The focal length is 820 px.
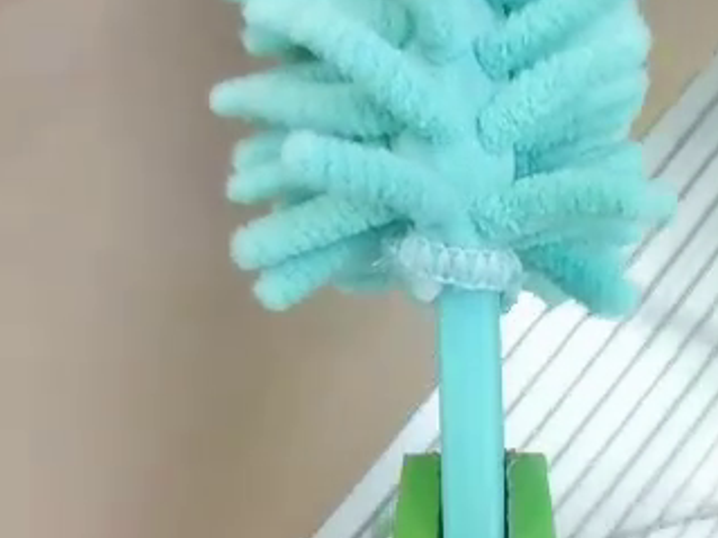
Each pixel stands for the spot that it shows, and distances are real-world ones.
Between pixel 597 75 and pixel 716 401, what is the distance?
63.2 centimetres

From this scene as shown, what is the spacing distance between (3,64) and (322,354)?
0.239m

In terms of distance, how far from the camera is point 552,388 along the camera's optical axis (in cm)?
63.0

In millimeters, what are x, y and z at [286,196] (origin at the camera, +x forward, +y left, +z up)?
(124, 11, 11)

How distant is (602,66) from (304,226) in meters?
0.049

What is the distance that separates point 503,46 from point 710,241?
0.607 meters

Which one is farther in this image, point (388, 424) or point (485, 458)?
point (388, 424)

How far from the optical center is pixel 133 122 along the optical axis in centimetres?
42.4

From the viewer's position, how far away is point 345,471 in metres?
0.458

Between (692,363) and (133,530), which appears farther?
(692,363)

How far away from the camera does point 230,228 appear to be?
43.8 centimetres

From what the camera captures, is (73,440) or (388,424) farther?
(388,424)

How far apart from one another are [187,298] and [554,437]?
13.37 inches

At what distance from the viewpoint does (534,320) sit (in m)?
0.619

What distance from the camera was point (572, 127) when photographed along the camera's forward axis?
0.116 m

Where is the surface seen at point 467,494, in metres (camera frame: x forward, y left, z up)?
(0.120, -0.016, -0.034)

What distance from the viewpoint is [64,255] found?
42.0 cm

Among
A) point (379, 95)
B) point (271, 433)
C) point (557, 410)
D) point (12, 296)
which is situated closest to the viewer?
point (379, 95)

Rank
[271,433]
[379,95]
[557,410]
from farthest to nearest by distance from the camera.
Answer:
[557,410] → [271,433] → [379,95]

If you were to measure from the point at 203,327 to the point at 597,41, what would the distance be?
352 millimetres

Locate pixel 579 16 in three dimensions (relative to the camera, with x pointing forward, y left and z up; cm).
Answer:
(11.1, -3.1, 3.7)

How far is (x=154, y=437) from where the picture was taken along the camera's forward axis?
435 mm

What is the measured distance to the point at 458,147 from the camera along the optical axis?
4.41 inches
